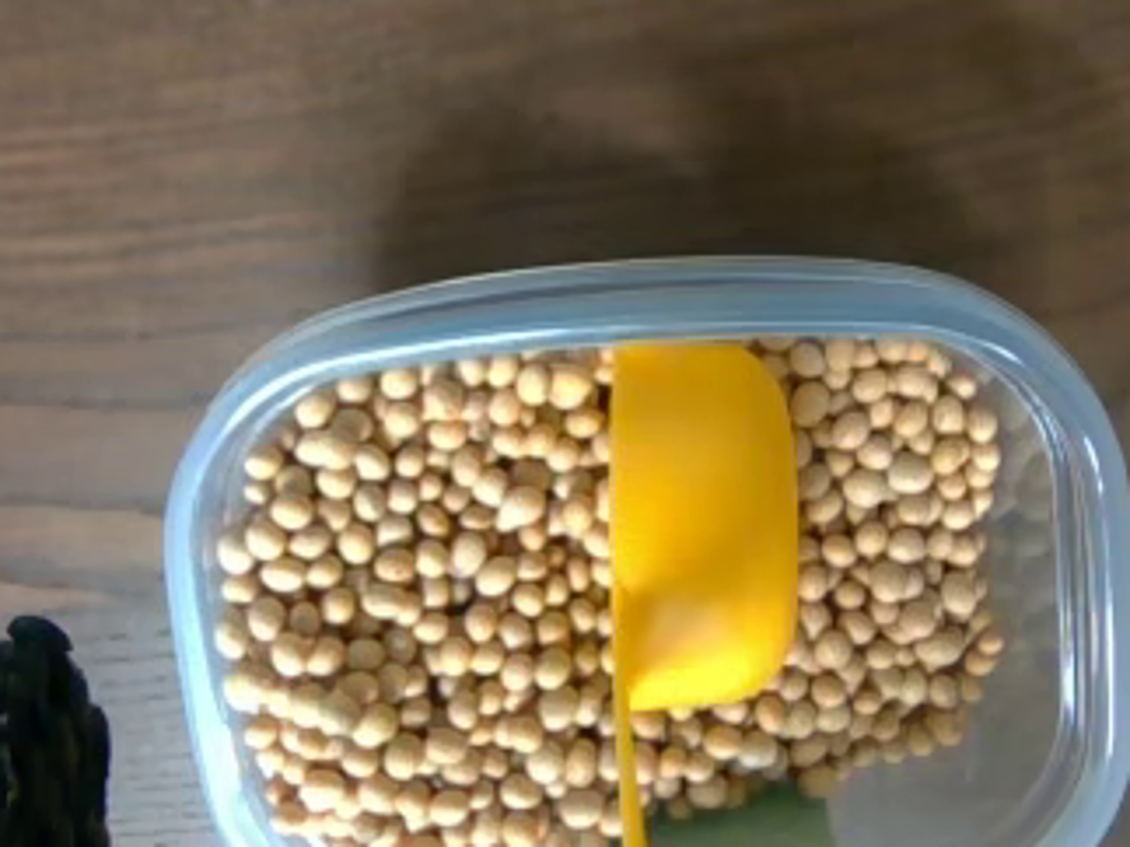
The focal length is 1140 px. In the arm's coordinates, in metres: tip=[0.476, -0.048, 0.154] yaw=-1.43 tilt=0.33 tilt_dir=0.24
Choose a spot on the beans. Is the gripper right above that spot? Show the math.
Beans: at (418, 607)
Spot straight below the gripper: (643, 427)
Offset right in the picture: about -0.040 m
Offset up in the picture: about -0.034 m
Picture right, in the arm's axes = (cos(yaw), sin(yaw)) = (cos(-1.43), sin(-1.43)) = (0.140, -0.990)
Picture up, in the arm's axes = (-sin(yaw), cos(yaw)) = (0.990, 0.140)
Move = offset right * picture right + offset up * picture up = -0.040 * (0.140, -0.990) + (-0.034) * (0.990, 0.140) = (-0.039, 0.035) m
Goal = tip + move = (0.476, -0.048) + (-0.039, 0.035) = (0.437, -0.013) m
Length of the move = sqrt((-0.039)^2 + 0.035^2) = 0.052 m
Lined up (within 0.02 m)? 0.052 >= 0.02, so no
